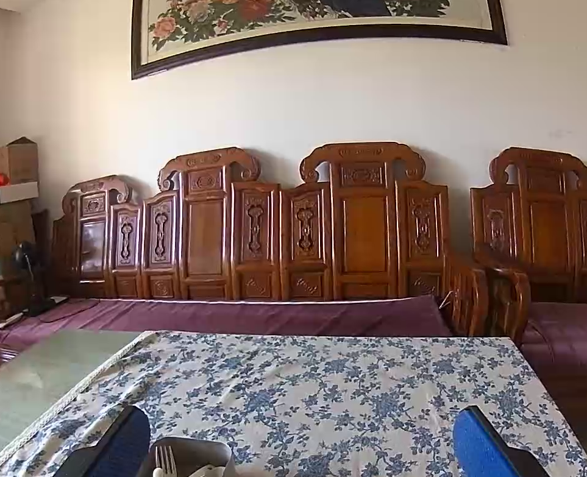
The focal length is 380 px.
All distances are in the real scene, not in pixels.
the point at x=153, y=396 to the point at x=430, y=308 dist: 103 cm
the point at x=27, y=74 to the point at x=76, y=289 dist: 157 cm
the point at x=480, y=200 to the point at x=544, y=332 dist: 64 cm
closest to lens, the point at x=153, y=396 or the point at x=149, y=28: the point at x=153, y=396
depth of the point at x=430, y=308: 131 cm
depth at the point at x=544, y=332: 97 cm
